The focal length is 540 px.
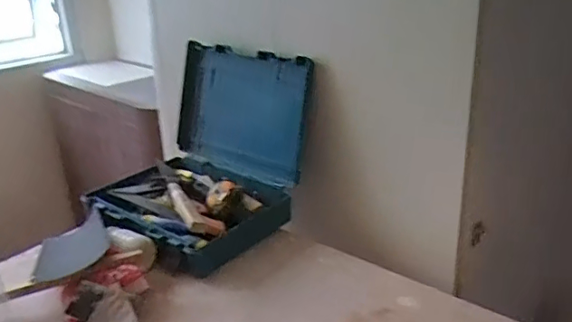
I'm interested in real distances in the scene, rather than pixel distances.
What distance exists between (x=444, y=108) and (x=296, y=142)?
504 mm

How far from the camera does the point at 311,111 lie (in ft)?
4.182

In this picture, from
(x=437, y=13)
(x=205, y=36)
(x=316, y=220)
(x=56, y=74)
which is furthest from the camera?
(x=56, y=74)

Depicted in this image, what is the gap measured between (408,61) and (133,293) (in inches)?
24.23

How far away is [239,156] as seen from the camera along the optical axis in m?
1.334

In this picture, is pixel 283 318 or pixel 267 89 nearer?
pixel 283 318

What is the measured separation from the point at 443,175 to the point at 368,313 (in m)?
0.276

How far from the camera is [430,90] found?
2.467ft

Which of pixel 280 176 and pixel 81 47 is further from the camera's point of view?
pixel 81 47

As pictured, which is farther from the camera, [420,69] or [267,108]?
[267,108]

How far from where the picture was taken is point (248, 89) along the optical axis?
1301mm

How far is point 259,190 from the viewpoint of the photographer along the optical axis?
4.231 feet

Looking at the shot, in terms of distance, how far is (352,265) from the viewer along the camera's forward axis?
3.537 feet

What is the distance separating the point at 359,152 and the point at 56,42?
203.6cm

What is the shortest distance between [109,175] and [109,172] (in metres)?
0.015

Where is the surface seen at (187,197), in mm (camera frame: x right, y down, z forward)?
(-213, 80, 1169)

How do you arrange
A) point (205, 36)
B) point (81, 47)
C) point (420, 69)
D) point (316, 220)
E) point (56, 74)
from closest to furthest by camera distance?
point (420, 69) → point (316, 220) → point (205, 36) → point (56, 74) → point (81, 47)

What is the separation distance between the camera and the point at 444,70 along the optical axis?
686 mm

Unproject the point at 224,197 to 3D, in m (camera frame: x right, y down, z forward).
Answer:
(-0.133, 0.079, 1.154)

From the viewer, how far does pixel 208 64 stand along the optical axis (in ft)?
4.453

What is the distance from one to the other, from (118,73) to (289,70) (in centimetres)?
153.8

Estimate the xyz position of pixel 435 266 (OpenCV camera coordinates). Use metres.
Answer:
(0.323, 0.227, 1.160)

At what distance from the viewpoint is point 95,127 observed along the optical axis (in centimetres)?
214.0
